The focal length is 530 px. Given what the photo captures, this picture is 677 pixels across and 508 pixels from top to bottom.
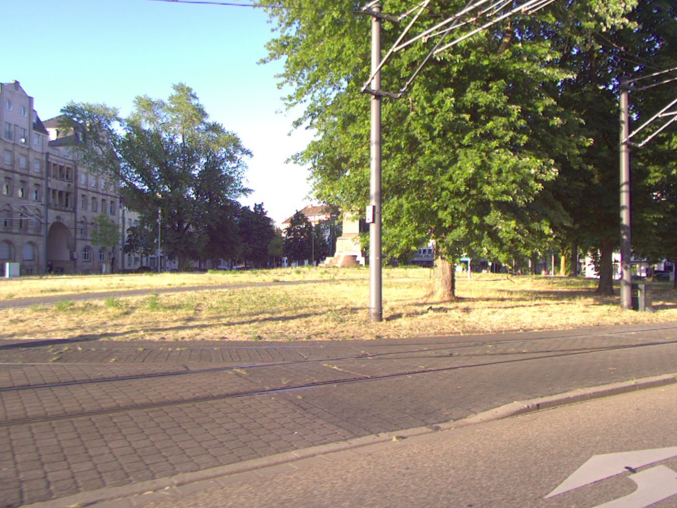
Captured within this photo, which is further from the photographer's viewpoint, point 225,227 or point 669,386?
point 225,227

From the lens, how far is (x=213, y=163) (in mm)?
64062

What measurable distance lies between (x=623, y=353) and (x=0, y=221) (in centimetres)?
7572

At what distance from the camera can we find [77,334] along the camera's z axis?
933cm

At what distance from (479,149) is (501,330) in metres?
4.58

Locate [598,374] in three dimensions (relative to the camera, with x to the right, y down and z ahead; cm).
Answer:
(338, 152, 742)

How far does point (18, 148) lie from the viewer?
69.1m

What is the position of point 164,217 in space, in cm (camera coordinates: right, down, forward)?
(-1961, -392, 5819)

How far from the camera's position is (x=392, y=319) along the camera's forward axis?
40.8ft

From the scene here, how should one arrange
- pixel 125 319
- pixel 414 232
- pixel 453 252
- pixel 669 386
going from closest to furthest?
pixel 669 386
pixel 125 319
pixel 453 252
pixel 414 232

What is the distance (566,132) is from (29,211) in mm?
73842

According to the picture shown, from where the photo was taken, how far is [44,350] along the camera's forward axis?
310 inches

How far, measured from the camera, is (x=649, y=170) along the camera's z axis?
20740 millimetres

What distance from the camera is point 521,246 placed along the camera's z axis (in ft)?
53.2

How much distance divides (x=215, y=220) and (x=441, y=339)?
59.8 meters

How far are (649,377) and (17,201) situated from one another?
257ft

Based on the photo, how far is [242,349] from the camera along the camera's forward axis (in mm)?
8533

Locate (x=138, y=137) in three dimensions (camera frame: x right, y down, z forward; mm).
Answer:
(-21211, -11867, 54411)

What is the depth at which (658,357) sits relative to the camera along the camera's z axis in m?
9.16

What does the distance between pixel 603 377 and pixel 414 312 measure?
6.29 metres

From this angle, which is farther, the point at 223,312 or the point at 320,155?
the point at 320,155

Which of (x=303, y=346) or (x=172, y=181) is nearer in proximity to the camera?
(x=303, y=346)

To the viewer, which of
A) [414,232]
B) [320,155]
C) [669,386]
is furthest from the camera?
[320,155]
